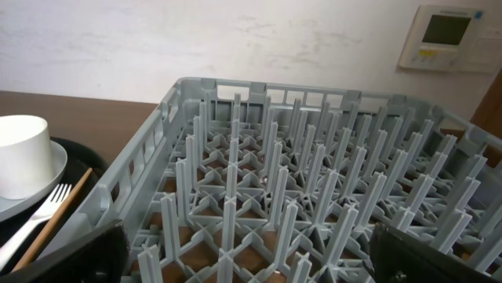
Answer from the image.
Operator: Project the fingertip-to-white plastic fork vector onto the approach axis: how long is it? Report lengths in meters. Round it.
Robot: 0.19 metres
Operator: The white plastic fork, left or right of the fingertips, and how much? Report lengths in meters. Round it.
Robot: left 0.24 metres
